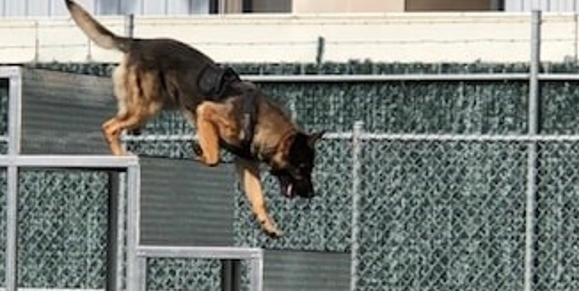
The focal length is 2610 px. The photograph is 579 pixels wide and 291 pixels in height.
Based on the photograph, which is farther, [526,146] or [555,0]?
[555,0]

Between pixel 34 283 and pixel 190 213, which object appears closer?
pixel 190 213

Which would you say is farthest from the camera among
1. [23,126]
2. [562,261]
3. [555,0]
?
[555,0]

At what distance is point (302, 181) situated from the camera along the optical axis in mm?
11484

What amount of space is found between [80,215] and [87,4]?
1443 cm

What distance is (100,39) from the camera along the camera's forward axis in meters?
11.2

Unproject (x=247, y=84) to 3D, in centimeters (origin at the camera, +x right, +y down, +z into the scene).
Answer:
(-18, -27, 1141)

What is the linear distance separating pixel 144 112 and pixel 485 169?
4191 millimetres

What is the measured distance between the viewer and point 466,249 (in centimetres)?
1498

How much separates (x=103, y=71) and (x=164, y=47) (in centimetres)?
462

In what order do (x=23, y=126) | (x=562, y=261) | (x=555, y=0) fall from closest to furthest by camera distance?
(x=23, y=126), (x=562, y=261), (x=555, y=0)

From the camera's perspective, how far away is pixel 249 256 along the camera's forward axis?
10.7 metres

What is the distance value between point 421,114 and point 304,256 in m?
4.08

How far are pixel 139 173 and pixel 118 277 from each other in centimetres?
128

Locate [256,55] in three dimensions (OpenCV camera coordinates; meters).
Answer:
(-0.21, -0.57, 16.53)

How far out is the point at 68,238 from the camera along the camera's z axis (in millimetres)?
15754

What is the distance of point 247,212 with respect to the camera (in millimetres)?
15307

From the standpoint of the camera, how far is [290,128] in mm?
11321

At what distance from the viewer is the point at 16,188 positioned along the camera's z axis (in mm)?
10885

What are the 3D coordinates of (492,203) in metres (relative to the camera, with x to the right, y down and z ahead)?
(1.16, 0.33, 14.92)

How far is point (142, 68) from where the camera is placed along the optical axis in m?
11.1

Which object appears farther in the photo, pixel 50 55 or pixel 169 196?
pixel 50 55

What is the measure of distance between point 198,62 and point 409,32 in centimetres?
504
